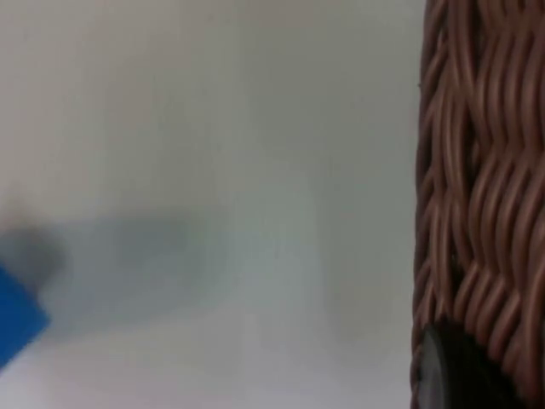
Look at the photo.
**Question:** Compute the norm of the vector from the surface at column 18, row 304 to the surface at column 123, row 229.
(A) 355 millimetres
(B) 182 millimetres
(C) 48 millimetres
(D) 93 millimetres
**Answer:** (C)

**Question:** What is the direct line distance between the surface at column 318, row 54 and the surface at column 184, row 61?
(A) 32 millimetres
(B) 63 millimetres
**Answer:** (B)

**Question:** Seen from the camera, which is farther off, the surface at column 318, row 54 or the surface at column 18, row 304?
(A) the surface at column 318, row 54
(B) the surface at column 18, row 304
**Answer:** (A)

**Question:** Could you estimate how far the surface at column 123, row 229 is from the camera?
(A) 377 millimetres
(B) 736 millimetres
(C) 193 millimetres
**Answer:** (C)

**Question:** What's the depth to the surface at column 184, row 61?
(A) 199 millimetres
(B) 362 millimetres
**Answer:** (A)

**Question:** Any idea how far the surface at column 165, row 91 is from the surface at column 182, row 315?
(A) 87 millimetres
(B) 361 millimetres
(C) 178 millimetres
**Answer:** (A)

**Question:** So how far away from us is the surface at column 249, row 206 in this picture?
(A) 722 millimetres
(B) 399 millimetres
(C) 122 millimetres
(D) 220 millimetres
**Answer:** (D)

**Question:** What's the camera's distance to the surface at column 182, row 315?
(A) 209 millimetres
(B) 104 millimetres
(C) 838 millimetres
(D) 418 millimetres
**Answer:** (A)

